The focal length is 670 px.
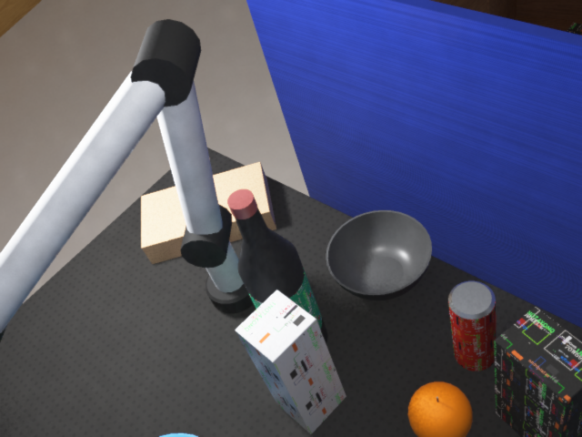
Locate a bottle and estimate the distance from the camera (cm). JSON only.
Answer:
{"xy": [269, 259], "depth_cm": 77.9}

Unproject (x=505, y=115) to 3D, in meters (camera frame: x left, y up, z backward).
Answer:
(-0.324, 0.156, -1.015)

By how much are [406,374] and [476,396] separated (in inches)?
3.67

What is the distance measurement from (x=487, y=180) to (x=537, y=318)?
494 mm

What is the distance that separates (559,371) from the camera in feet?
2.144

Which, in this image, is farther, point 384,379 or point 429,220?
point 429,220

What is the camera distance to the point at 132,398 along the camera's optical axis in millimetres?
957

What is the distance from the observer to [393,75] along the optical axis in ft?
3.686

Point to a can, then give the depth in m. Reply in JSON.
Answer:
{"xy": [473, 325], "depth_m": 0.774}

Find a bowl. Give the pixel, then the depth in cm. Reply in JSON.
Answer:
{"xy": [379, 254], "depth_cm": 101.1}

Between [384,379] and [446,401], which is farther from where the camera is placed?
[384,379]

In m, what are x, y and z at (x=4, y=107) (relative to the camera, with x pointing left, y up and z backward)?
(1.165, 0.449, -2.726)

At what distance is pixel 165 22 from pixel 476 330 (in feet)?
1.604

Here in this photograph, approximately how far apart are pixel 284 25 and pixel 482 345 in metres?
0.703

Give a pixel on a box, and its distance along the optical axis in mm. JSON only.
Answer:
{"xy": [293, 360], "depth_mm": 744}

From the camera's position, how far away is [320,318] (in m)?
0.908

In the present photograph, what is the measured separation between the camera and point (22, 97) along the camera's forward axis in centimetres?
274.2

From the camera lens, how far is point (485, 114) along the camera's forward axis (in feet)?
3.420

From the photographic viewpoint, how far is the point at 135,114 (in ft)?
2.264

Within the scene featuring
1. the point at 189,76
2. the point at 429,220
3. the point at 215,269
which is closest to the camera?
the point at 189,76

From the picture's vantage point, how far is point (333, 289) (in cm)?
99.6
